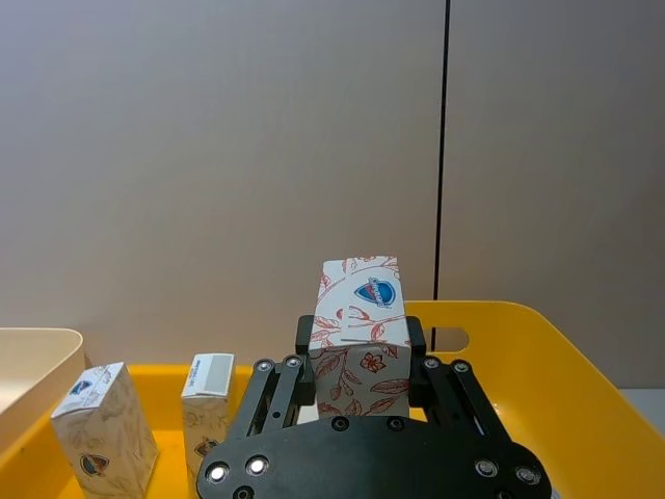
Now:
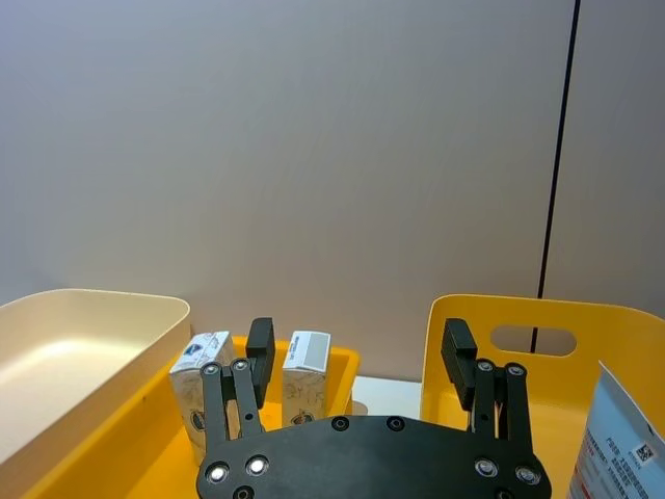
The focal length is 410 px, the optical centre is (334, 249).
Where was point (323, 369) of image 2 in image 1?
[225, 393]
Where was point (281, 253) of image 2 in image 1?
[181, 273]
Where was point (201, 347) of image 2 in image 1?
[90, 384]
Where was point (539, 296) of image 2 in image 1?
[435, 298]
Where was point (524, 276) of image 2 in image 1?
[420, 280]
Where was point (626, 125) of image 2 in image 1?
[496, 139]
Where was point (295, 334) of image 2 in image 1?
[196, 357]
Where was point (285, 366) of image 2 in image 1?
[184, 394]
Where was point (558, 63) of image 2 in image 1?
[435, 83]
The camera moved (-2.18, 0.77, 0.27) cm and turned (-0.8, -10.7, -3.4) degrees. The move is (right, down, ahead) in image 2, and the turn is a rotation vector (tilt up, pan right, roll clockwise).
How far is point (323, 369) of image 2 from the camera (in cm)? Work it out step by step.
Match in image 1: (225, 393)
Lens distortion: small
Corrected for the turn = (225, 393) rotated by (0.8, 10.7, 3.4) degrees = (296, 378)
Parallax in x = 296 - 323 = -27 px
Pixels from centre = 296 - 334 = -38 px
Depth = (focal length * move right - pixels from centre * move ahead) / parallax = (410 * (-2.18) - (-38) * 0.27) / (-27) = (-893.8 - (-10.26)) / (-27) = -883.54 / (-27) = 32.7 cm
